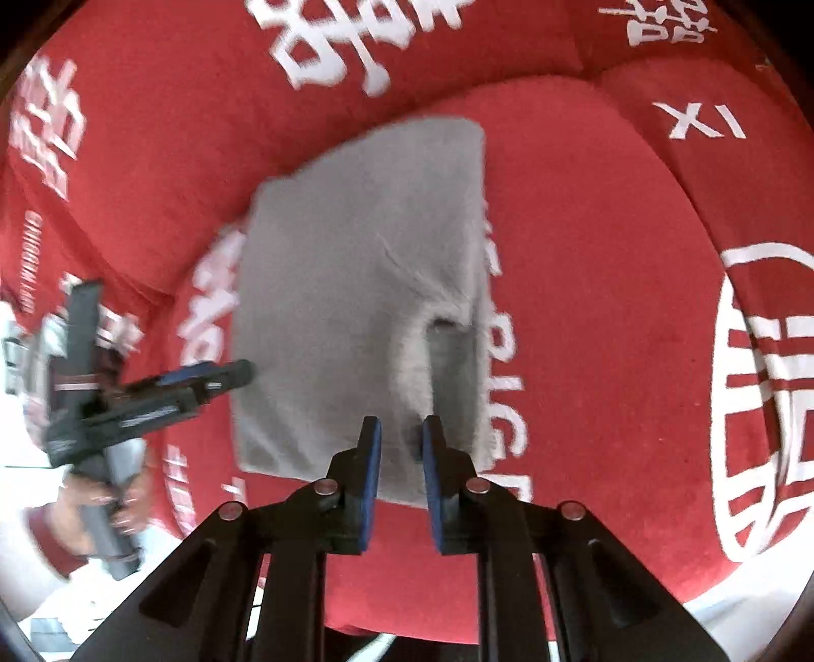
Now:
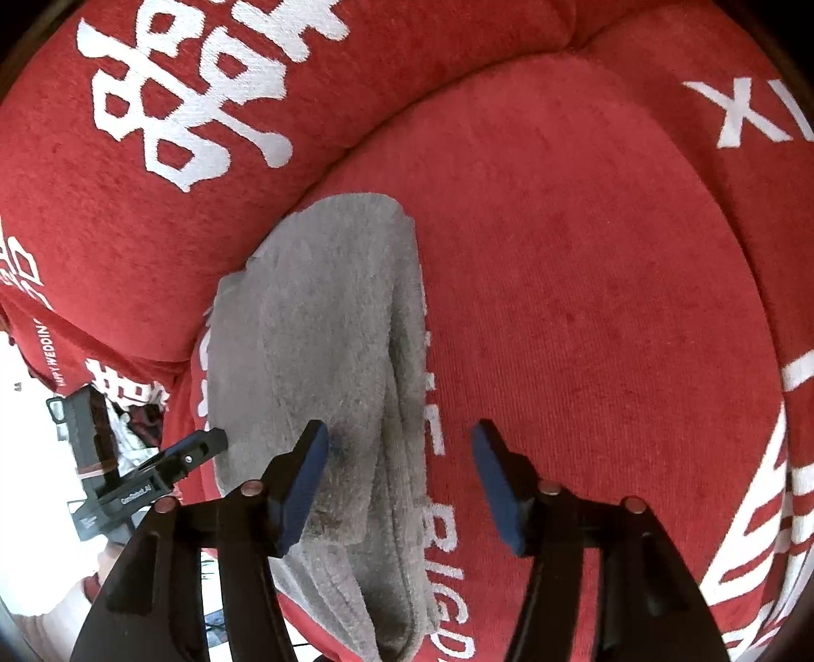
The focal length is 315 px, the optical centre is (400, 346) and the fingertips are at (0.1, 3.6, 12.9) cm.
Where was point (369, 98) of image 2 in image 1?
[450, 72]
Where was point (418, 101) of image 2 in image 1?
[473, 88]
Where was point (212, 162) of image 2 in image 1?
[330, 71]
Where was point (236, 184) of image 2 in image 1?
[335, 95]
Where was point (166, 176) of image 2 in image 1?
[285, 68]
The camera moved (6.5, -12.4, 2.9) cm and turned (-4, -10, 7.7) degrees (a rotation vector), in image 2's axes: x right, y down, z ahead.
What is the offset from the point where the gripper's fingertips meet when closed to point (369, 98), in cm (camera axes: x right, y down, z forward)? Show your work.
Same point in image 1: (450, 72)
Lens distortion: too large to triangulate
Estimated depth: about 15.2 cm
Right of the camera: about -2.0 cm
Down from the camera: about -15.6 cm
From the fingertips = (right, down, depth) - fingertips = (-2.0, -15.6, 15.2) - (0.1, 3.6, 12.9) = (-2.1, -19.2, 2.3) cm
Would the fingertips close on that exact spot? no
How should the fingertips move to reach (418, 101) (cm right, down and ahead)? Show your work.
Same point in image 1: (473, 88)
Lens distortion: too large to triangulate
Estimated depth: about 17.9 cm
Right of the camera: about 1.3 cm
Down from the camera: about -18.0 cm
From the fingertips = (right, down, depth) - fingertips = (1.3, -18.0, 17.9) - (0.1, 3.6, 12.9) = (1.2, -21.6, 5.0) cm
Would the fingertips close on that exact spot? no
